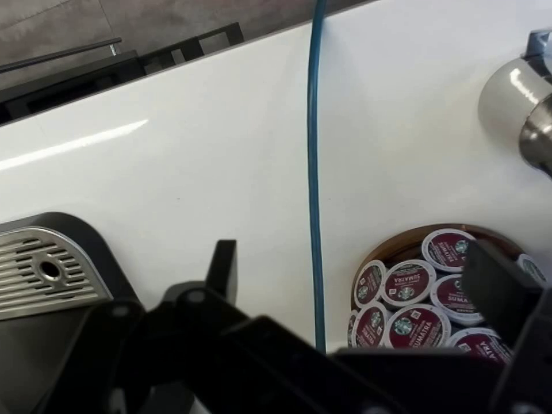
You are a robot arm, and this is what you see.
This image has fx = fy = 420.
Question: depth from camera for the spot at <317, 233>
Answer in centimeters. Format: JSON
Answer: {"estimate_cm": 37.1}

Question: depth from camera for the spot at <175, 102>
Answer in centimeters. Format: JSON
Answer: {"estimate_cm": 42.0}

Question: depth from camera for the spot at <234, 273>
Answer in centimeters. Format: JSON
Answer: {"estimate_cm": 14.5}

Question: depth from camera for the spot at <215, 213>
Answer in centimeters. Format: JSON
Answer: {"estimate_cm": 47.1}

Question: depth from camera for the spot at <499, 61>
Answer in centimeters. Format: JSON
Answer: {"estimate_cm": 35.5}

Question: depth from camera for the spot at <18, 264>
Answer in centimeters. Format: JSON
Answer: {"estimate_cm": 50.7}

